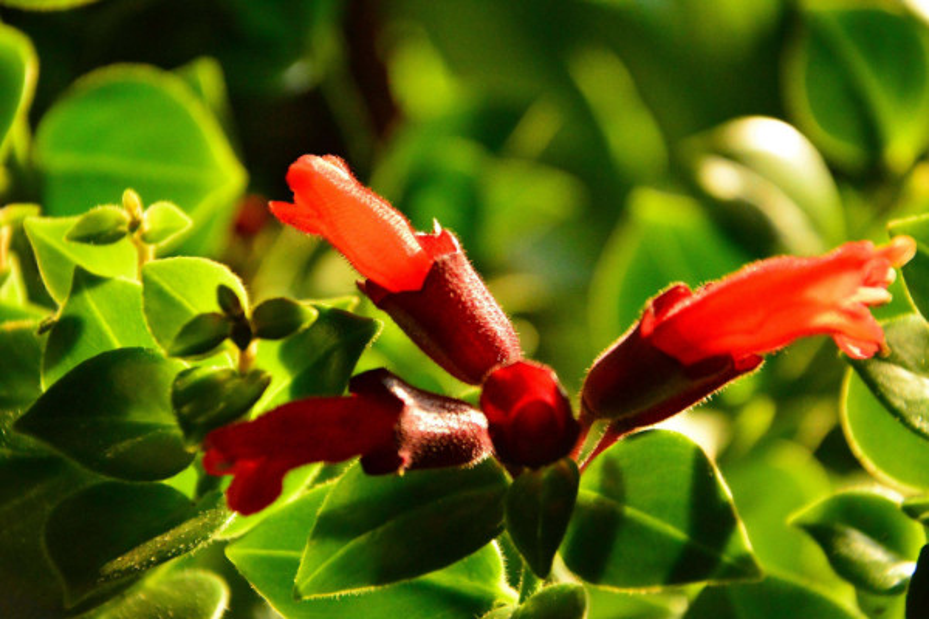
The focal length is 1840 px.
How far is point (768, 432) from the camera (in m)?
0.408
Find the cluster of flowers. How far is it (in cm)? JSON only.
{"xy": [496, 353], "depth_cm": 27.8}
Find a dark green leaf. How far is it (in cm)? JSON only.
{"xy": [400, 526], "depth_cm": 26.4}
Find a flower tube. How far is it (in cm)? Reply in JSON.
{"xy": [739, 330], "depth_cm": 26.1}
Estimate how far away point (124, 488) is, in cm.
27.6
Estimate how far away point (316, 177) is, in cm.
27.4
